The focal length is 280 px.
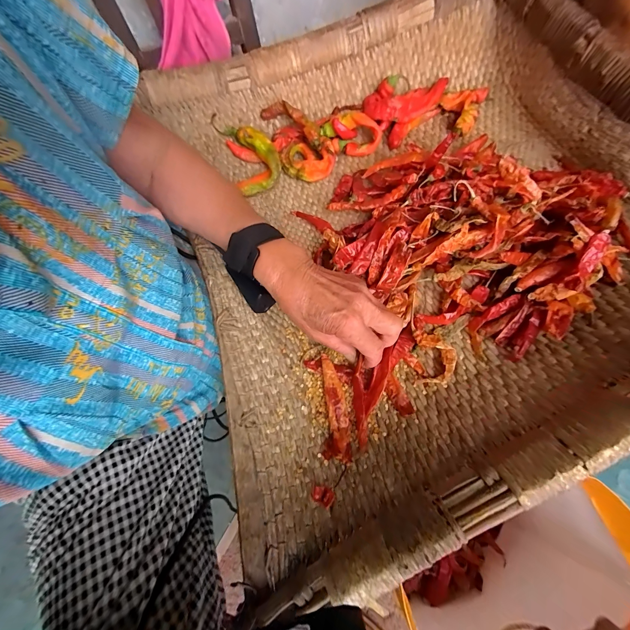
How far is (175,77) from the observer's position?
387 millimetres

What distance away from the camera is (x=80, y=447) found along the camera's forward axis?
221mm

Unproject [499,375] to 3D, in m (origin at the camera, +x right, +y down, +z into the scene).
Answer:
(0.190, 0.062, 0.287)

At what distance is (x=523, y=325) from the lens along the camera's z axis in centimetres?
29.7

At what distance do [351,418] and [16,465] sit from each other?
0.258 meters

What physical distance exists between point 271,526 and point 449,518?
14.7cm

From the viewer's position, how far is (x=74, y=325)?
0.201 metres

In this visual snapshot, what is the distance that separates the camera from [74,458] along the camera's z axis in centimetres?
21.9

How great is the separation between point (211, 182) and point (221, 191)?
0.042 feet

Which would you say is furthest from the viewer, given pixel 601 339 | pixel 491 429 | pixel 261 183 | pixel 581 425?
pixel 261 183

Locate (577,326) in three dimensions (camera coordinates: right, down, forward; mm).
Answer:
(278, 12, 295)

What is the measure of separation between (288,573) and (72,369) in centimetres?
23.0

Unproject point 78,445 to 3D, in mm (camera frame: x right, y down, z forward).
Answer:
(-187, 103, 220)

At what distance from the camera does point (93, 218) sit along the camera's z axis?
19.3 cm

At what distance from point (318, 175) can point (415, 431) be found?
1.196 ft

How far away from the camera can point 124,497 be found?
0.264 metres

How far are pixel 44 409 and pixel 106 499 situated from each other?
0.126 m

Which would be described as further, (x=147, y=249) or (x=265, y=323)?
(x=265, y=323)

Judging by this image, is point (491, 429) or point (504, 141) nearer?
point (491, 429)

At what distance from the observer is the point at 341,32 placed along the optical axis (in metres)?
0.398

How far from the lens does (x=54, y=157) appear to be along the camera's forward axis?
16.7 cm

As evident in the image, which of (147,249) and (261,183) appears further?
(261,183)

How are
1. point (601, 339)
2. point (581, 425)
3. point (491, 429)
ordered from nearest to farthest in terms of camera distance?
point (581, 425) < point (491, 429) < point (601, 339)
